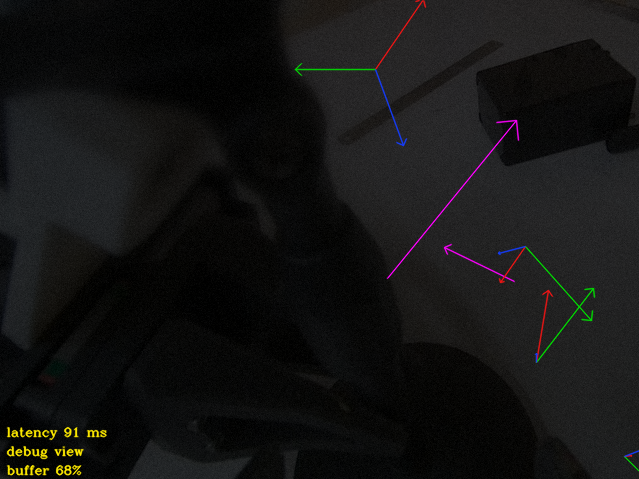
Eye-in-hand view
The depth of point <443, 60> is 45.3 cm.
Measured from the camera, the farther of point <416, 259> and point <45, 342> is point <416, 259>.
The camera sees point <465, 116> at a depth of 37.1 cm.
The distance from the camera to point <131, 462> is 13.0 cm.
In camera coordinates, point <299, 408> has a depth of 11.9 cm.
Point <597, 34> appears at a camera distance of 39.7 cm.
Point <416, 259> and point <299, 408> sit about 17.7 cm from each other.
